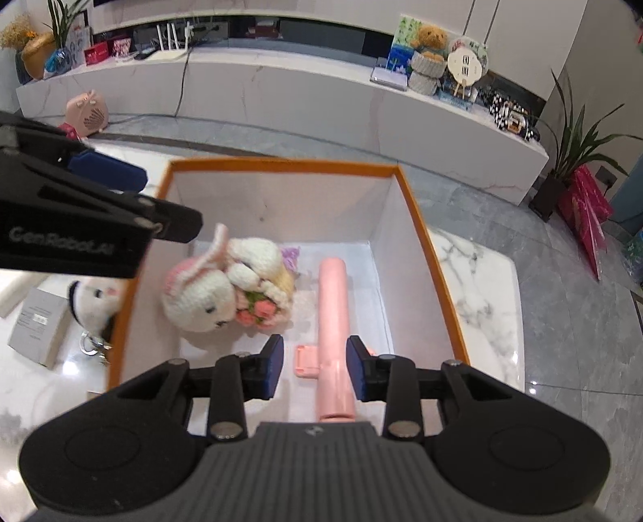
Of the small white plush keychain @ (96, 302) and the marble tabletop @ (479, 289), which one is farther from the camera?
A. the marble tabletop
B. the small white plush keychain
A
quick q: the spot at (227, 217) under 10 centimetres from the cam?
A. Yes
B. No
B
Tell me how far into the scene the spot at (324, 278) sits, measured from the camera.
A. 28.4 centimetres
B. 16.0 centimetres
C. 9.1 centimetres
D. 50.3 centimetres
A
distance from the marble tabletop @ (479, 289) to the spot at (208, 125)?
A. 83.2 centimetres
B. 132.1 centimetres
B
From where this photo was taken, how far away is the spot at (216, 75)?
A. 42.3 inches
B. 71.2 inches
A
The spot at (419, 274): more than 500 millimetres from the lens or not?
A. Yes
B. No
B
